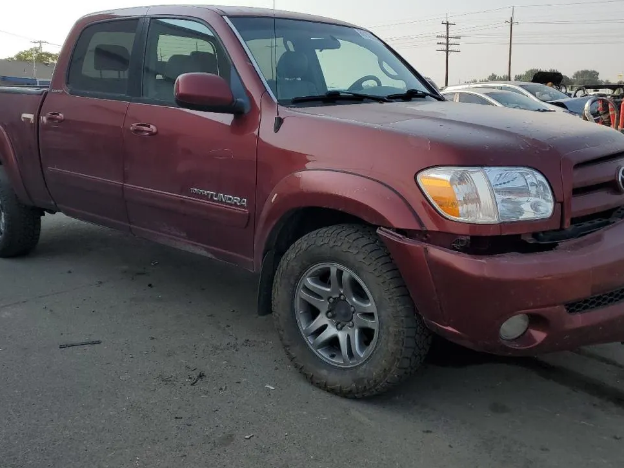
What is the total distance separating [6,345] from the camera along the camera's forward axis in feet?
11.6

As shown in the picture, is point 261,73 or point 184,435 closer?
point 184,435

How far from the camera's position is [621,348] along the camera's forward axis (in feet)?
11.8

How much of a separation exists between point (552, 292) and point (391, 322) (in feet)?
2.22

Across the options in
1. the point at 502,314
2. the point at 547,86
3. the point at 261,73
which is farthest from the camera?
the point at 547,86

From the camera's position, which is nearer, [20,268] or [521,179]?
[521,179]

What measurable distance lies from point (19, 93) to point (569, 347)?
168 inches

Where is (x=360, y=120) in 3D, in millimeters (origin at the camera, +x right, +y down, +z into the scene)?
(229, -538, 2908)

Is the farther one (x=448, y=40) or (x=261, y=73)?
(x=448, y=40)

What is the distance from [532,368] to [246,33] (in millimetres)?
2429

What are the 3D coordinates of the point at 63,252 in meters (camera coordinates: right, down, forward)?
(-2.23, 0.16, 5.54)

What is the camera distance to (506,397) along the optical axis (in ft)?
10.0

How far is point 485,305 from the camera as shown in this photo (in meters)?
2.48

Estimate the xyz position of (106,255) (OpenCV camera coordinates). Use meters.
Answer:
(-1.82, 0.19, 5.48)

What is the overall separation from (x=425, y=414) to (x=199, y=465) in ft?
3.45

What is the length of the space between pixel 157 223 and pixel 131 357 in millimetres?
858

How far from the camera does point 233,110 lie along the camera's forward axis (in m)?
3.22

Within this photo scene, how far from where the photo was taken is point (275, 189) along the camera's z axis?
3064 mm

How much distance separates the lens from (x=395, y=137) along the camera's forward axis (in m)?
2.67

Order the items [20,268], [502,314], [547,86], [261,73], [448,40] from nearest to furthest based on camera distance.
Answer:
[502,314], [261,73], [20,268], [547,86], [448,40]

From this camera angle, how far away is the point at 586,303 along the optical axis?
260 cm

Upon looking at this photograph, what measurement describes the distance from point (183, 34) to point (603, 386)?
120 inches

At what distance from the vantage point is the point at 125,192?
3945 mm
